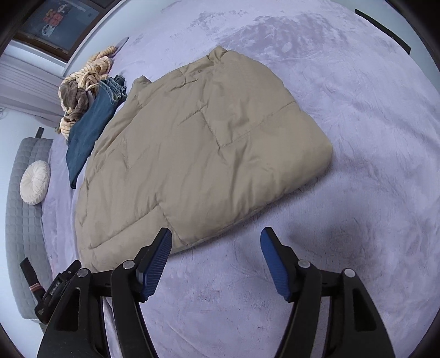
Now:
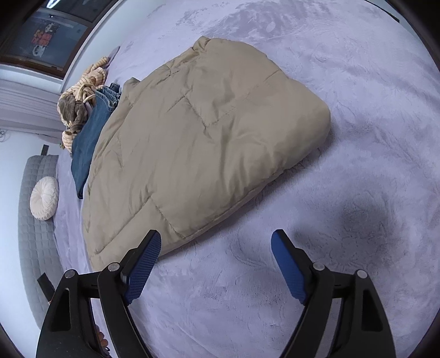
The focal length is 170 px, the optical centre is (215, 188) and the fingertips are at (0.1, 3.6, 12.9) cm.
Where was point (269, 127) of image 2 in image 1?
[278, 157]
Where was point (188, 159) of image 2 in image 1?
[200, 175]
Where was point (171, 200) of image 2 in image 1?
[179, 210]
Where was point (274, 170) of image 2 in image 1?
[277, 195]
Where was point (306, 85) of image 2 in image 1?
[313, 115]
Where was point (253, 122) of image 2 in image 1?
[265, 150]
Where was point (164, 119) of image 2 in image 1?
[176, 128]
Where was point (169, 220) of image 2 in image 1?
[175, 228]
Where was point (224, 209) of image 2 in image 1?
[228, 224]
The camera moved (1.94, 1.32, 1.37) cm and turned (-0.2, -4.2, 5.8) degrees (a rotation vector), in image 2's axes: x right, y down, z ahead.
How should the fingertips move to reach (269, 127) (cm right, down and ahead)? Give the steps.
In image 1: (278, 157)
Lens distortion: too large to triangulate
Estimated depth ~ 12.2 cm
Right of the camera ~ 4.2 cm
Down from the camera ~ -4.7 cm
Offset = (right, down, depth) - fingertips = (4.2, -4.7, 12.2) - (0.1, 3.6, 12.9) = (4.1, -8.3, -0.7) cm
Is that point where the fingertips would close? no
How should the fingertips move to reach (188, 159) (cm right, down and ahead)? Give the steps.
In image 1: (200, 175)
Lens distortion: small
Corrected for the turn = (200, 175) rotated by (0.2, 4.2, -5.8) degrees = (211, 175)
Disparity in x = 211 - 188 = 23 px
Pixels from centre = 211 - 215 = -4 px
Depth = (focal length * move right - pixels from centre * move ahead) / disparity = (170 * 1.94 - (-4) * 1.37) / 23 = (329.8 - (-5.48)) / 23 = 335.28 / 23 = 14.6 cm
Right of the camera = (x - centre x) * depth / focal length = (188 - 215) * 14.6 / 170 = -2.3 cm
Down from the camera = (y - centre y) * depth / focal length = (159 - 188) * 14.6 / 170 = -2.5 cm
Offset = (right, down, depth) - fingertips = (-2.3, -2.5, 14.6) - (0.1, 3.6, 12.9) = (-2.4, -6.1, 1.7) cm
Is that point where the fingertips would close? no
